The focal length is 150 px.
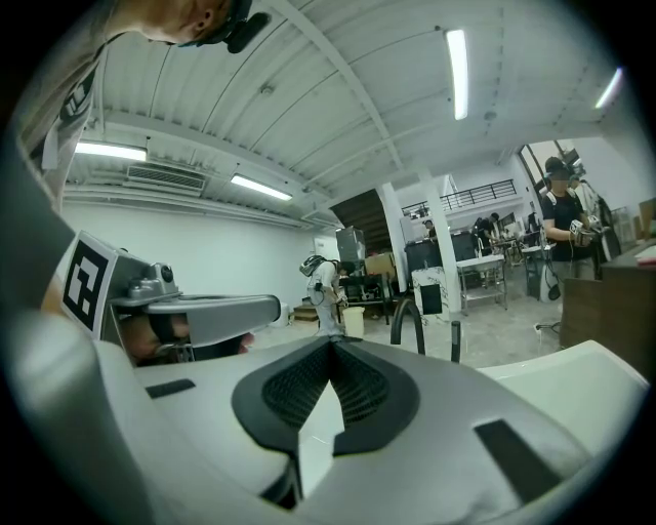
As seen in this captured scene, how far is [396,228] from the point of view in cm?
338.4

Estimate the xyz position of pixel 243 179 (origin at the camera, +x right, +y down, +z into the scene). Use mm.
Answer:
(-1293, -1228, 2032)

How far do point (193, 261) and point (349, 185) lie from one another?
364.4 centimetres

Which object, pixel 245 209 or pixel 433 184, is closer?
pixel 433 184

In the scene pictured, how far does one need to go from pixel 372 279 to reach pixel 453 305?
1.470 m

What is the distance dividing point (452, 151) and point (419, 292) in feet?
8.923

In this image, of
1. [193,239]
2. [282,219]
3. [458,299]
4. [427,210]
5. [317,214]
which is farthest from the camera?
[427,210]

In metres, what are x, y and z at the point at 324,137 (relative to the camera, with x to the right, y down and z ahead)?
(-0.056, -1.799, 1.923)

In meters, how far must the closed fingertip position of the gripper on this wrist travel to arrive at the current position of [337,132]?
2.578

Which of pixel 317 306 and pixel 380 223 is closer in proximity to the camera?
pixel 317 306

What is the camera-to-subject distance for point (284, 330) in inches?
114.29

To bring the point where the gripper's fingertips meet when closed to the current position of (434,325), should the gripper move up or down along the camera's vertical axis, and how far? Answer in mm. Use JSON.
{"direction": "down", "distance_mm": 890}

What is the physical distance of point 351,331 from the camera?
7.087ft

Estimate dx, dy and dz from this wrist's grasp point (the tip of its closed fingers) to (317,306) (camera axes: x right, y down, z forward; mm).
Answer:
(-160, 643, 2183)

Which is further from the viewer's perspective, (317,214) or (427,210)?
(427,210)

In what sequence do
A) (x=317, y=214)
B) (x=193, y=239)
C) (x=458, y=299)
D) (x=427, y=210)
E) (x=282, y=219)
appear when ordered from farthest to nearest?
(x=427, y=210) > (x=317, y=214) > (x=282, y=219) > (x=193, y=239) > (x=458, y=299)

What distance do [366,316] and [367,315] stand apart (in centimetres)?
3.2

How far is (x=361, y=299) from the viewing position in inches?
119.55

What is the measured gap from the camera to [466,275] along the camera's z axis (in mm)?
2185

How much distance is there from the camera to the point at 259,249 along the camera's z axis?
145.03 inches

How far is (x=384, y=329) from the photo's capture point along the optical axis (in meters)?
2.208

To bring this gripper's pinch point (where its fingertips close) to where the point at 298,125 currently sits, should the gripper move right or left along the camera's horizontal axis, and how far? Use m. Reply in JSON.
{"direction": "left", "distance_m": 0.380}

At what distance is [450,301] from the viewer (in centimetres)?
214.6

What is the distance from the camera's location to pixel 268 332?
2.853 metres

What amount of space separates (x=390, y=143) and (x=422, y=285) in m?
2.185

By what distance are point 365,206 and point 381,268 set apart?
6.161ft

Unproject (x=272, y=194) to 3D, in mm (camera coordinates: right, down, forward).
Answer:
(-1023, -1206, 2606)
